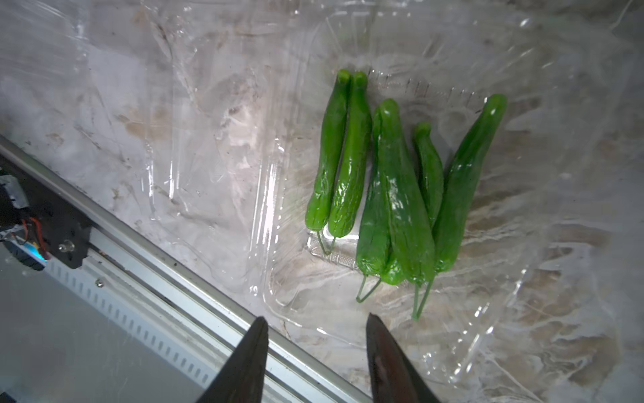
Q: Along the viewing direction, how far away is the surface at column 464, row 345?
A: The surface at column 464, row 345 sits about 18.4 centimeters away.
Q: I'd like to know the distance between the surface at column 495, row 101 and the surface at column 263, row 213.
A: Approximately 17.7 centimeters.
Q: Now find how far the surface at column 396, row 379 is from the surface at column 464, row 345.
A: It's about 16.8 centimeters.
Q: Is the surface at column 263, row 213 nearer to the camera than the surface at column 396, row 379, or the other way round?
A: the surface at column 396, row 379
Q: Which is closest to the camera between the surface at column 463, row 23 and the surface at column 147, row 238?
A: The nearer one is the surface at column 463, row 23.
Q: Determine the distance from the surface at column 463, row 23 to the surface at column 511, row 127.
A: Approximately 6.4 centimeters.
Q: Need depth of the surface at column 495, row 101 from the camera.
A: It's roughly 13.4 centimeters from the lens.
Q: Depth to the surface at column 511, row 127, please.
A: Around 13.8 centimeters.
